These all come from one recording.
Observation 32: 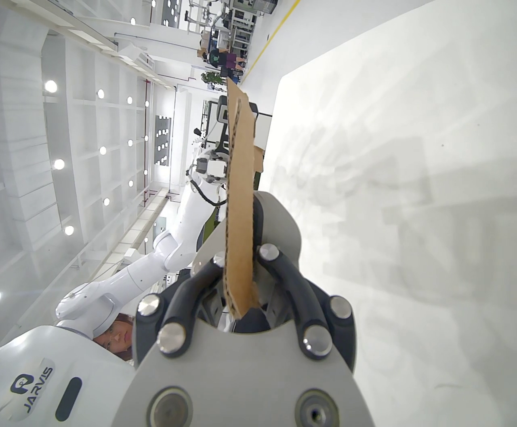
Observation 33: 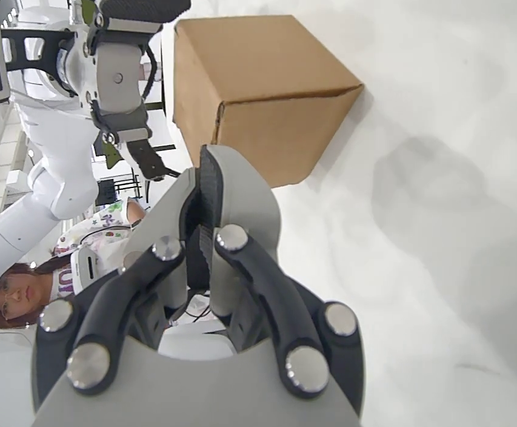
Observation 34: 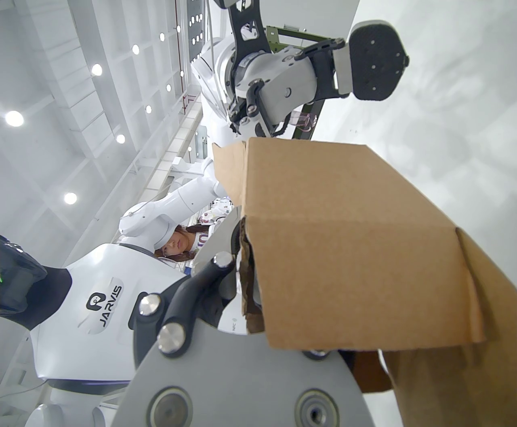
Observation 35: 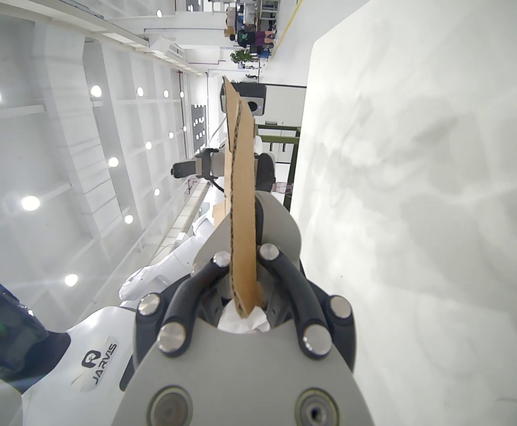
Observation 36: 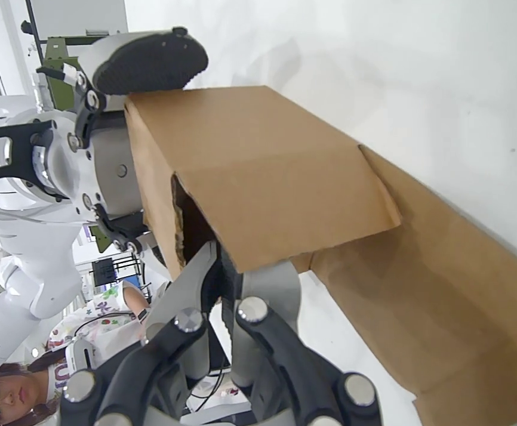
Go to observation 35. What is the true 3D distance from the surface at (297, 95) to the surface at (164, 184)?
Approx. 6.20 m.
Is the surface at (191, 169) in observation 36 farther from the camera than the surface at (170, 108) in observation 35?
Nope.
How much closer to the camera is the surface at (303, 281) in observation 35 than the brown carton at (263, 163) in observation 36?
0.03 m.
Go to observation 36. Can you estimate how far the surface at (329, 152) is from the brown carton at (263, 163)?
Approx. 0.03 m.
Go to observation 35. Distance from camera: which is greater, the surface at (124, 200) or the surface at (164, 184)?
The surface at (164, 184).
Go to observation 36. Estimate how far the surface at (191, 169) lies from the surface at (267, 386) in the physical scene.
Approx. 0.07 m.
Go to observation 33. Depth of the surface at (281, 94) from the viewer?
Approx. 0.14 m.
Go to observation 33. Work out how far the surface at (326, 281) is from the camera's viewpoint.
Approx. 0.24 m.
